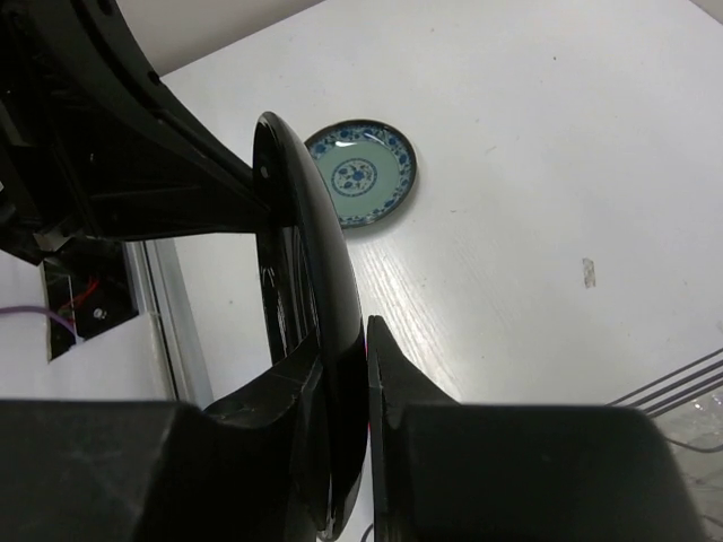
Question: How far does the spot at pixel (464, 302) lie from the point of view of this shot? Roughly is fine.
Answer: 43 centimeters

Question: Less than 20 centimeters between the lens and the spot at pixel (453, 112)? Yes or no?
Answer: no

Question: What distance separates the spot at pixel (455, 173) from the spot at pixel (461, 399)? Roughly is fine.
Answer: 24 centimeters

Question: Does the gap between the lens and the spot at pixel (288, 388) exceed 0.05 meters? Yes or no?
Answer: yes

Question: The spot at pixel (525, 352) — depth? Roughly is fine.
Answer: 40 centimeters

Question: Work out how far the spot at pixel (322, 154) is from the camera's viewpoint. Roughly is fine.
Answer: 53 centimeters

